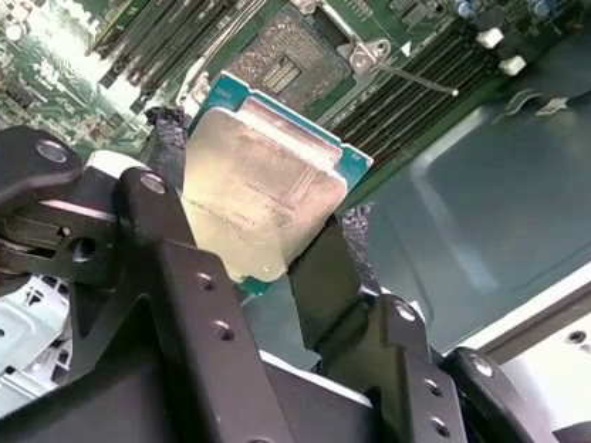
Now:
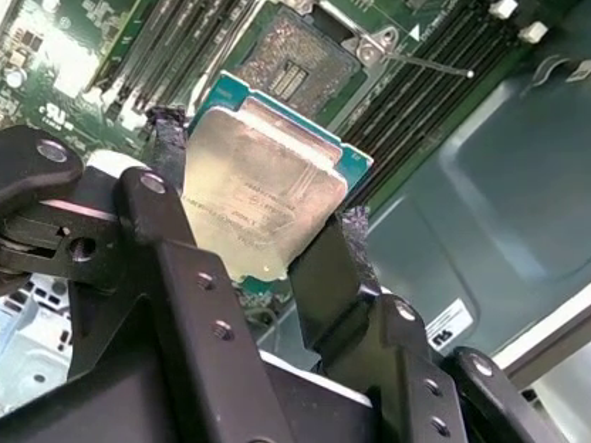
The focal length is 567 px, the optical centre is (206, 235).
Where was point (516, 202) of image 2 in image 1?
[478, 218]
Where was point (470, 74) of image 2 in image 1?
[455, 93]
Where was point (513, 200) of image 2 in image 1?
[475, 217]
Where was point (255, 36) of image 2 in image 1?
[256, 27]
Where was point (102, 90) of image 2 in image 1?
[101, 56]
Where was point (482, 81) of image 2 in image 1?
[460, 104]
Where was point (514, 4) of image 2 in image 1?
[500, 37]
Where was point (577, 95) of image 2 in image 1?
[544, 129]
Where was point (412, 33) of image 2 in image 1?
[403, 48]
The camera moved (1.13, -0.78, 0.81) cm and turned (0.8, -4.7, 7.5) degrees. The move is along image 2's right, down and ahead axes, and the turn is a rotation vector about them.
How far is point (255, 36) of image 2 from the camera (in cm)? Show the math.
In image 1: (256, 27)
Lens distortion: small
Without the rotation = (256, 27) rotated by (-0.8, 4.7, -7.5) degrees = (275, 26)
Disparity in x = 275 - 255 = 20 px
Pixels from centre = 275 - 206 = 69 px
Depth = (focal length × move right - pixels from centre × move ahead) / disparity = (567 × 1.13 - 69 × 0.81) / 20 = (640.71 - 55.89) / 20 = 584.82 / 20 = 29.2 cm
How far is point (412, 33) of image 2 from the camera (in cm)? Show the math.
In image 1: (403, 48)
Lens distortion: small
Without the rotation = (403, 48) rotated by (-0.8, 4.7, -7.5) degrees = (429, 23)
Disparity in x = 429 - 412 = 17 px
Pixels from centre = 429 - 206 = 223 px
Depth = (focal length × move right - pixels from centre × move ahead) / disparity = (567 × 1.13 - 223 × 0.81) / 17 = (640.71 - 180.63) / 17 = 460.08 / 17 = 27.1 cm
